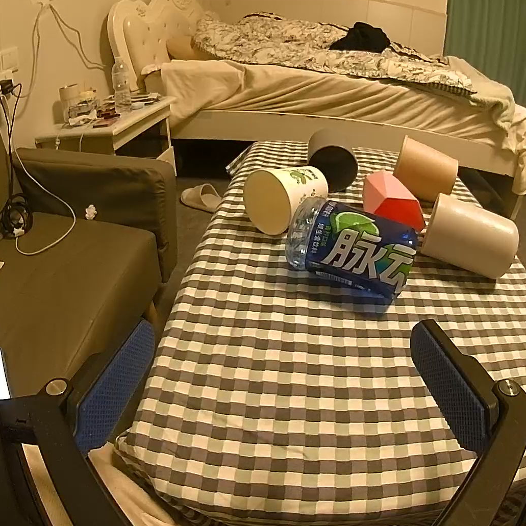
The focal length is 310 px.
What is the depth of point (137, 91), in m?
1.288
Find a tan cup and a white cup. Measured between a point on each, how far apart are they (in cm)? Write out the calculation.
Tan cup: pixel (427, 171), depth: about 38.6 cm
White cup: pixel (274, 192), depth: about 31.7 cm
Gap across the image: about 20.8 cm
Depth gap = 38.6 - 31.7 = 6.9 cm
Straight-line distance = sqrt(gap across the image^2 + depth gap^2) = sqrt(20.8^2 + 6.9^2) = 21.9 cm
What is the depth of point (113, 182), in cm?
67.1
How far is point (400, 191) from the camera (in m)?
0.323
